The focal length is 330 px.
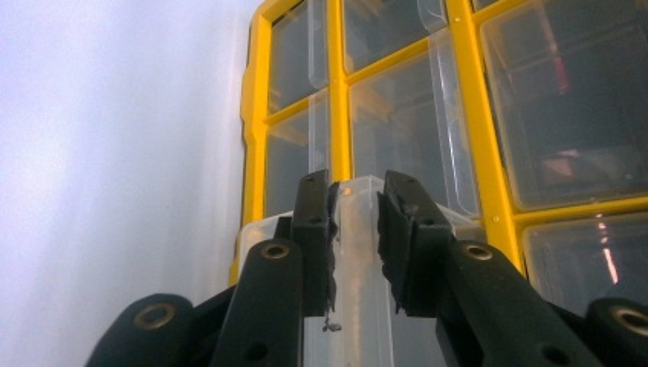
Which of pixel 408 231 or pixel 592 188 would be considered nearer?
pixel 408 231

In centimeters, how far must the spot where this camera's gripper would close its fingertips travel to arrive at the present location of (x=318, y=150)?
13.7

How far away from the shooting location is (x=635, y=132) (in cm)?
14.0

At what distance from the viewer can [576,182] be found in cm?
14.9

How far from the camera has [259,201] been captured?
0.949 feet

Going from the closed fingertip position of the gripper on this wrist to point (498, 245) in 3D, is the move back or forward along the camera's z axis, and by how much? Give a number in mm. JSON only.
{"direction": "forward", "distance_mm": 46}

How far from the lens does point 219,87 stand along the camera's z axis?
31.4cm

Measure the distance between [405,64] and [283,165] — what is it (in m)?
0.127

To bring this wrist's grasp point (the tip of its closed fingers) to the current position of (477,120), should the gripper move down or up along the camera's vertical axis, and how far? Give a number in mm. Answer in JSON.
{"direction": "up", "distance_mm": 41}

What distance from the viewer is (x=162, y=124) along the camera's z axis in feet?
0.864

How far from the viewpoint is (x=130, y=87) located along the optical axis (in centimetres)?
25.0

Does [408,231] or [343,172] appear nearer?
[408,231]

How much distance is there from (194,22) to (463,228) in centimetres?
29.3

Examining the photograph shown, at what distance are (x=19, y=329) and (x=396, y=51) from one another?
0.911 ft

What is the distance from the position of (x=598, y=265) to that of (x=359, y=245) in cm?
11.5

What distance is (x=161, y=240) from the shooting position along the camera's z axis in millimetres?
243

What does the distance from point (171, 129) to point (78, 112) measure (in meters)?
0.063

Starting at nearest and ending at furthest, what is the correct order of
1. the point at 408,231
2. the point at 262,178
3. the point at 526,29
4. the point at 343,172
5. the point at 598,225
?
the point at 408,231
the point at 598,225
the point at 526,29
the point at 343,172
the point at 262,178

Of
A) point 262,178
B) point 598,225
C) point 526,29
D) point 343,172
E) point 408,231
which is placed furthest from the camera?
point 262,178

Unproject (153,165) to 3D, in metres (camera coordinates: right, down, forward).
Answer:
(-0.128, -0.013, 0.251)

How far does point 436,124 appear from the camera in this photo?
200 mm

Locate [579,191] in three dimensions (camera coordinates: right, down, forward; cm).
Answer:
(11.5, 0.4, 14.8)

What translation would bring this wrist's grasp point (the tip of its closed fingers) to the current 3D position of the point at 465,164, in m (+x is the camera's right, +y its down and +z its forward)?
(0.067, -0.016, 0.065)

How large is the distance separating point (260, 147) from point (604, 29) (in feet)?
0.803

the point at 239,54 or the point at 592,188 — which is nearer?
the point at 592,188

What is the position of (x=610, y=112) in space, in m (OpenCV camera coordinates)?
(0.129, -0.032, 0.148)

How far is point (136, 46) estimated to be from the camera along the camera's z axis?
0.854 feet
